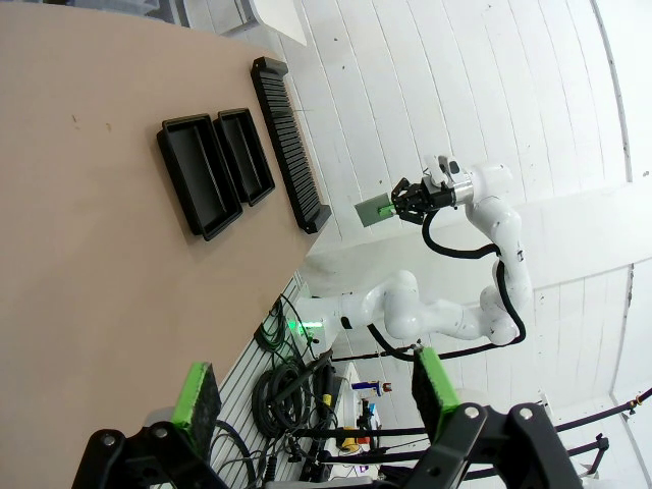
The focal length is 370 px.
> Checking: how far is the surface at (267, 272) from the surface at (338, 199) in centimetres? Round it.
152 cm or so.
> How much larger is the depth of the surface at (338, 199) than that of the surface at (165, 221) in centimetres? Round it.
Looks like 173 cm.
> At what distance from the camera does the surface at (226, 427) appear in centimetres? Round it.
Estimated at 71 cm.
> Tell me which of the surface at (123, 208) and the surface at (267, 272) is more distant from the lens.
Farther: the surface at (267, 272)
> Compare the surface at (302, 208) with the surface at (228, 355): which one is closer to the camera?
That's the surface at (228, 355).
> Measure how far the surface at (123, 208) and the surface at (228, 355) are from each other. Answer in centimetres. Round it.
Around 29 cm, point to point.
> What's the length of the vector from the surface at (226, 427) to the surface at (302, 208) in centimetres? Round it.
Best guess: 57 cm.
